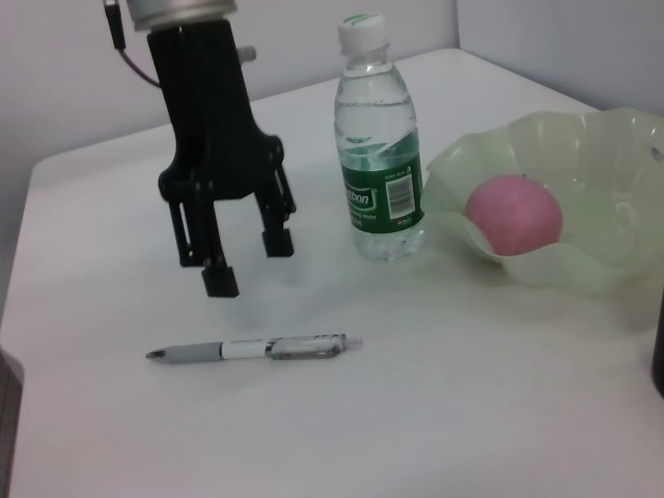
Point (444, 78) lies at roughly 81 cm from the camera.
Out of point (65, 223) and the slim silver-and-white ballpoint pen seen at (254, 350), closest to the camera is the slim silver-and-white ballpoint pen seen at (254, 350).
In this image, the depth of point (167, 403) is roughly 40 cm.
